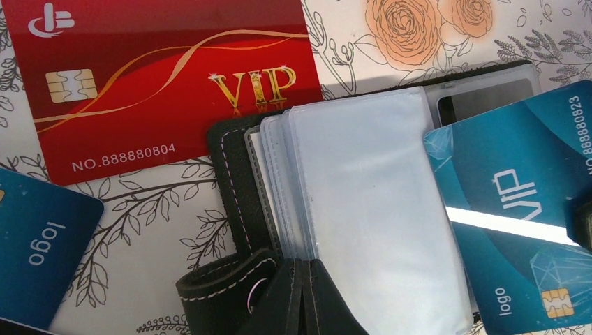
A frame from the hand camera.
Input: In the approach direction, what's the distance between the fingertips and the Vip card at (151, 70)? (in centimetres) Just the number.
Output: 2.1
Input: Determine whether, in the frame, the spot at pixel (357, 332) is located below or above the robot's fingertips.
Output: below
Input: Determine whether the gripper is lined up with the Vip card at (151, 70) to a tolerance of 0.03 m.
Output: no
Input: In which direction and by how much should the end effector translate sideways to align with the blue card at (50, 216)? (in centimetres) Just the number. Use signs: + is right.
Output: -6.8
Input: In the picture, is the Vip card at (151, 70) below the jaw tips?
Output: no
